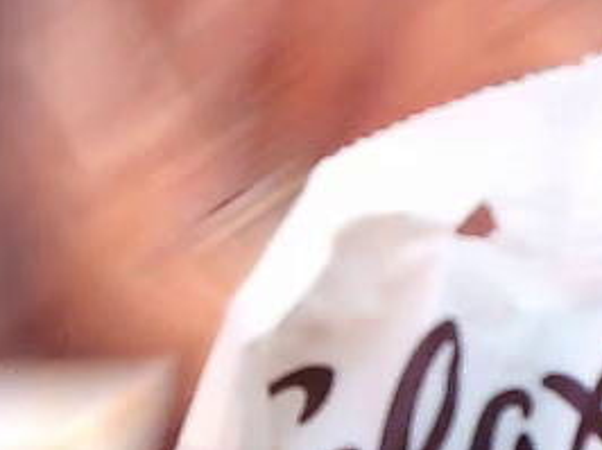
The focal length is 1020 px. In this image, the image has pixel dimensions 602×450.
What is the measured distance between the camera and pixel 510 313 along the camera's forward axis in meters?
0.084

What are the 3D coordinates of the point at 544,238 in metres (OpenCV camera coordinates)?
(0.021, 0.001, 0.088)

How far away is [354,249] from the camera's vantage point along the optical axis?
0.291 feet

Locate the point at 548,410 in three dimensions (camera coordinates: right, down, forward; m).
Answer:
(0.021, 0.016, 0.084)

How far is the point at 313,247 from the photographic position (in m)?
0.092

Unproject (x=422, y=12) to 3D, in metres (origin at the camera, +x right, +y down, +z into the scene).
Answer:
(0.047, -0.081, 0.396)

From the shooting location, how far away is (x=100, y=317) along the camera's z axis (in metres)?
0.365

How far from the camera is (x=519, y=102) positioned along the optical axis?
0.303ft

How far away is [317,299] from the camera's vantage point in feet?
0.294

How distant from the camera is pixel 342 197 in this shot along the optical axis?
0.311 feet

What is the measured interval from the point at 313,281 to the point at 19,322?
29.3 centimetres

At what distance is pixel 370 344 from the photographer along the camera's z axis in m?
0.088

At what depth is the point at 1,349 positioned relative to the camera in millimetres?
359
